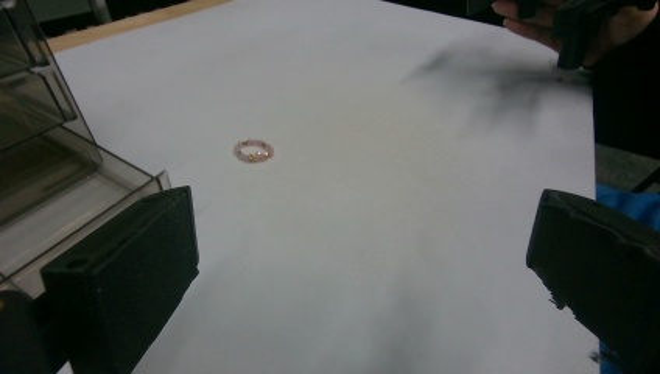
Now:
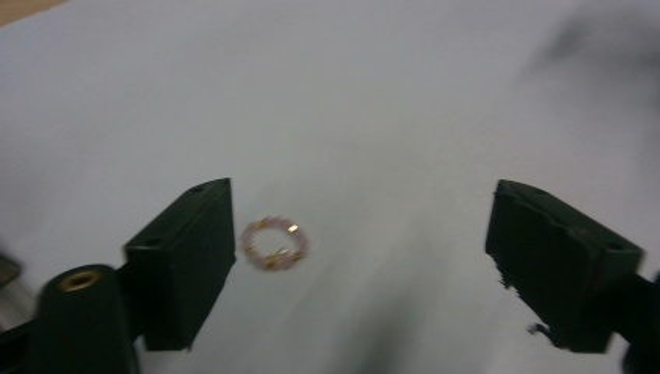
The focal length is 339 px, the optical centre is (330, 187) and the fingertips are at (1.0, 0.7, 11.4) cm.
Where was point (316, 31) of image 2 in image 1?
[279, 53]
